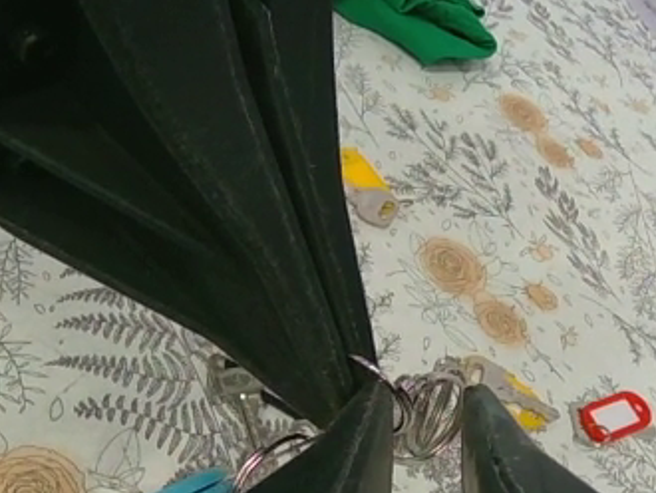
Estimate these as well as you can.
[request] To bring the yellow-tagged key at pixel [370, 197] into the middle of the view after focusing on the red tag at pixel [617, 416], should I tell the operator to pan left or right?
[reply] left
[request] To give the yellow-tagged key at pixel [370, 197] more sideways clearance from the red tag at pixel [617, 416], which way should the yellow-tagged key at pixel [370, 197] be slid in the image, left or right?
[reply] left
